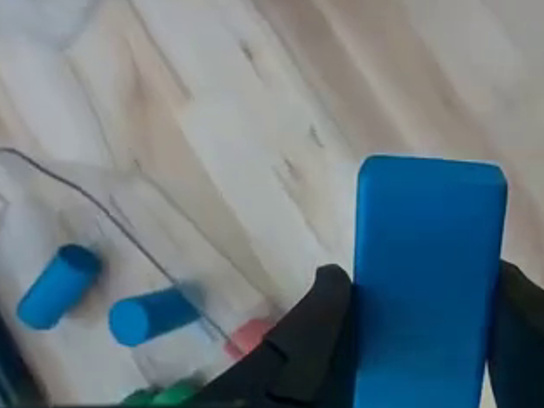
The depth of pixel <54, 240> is 474 millimetres.
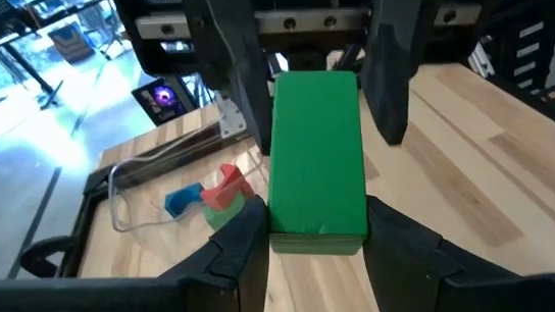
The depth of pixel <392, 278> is 79 millimetres.
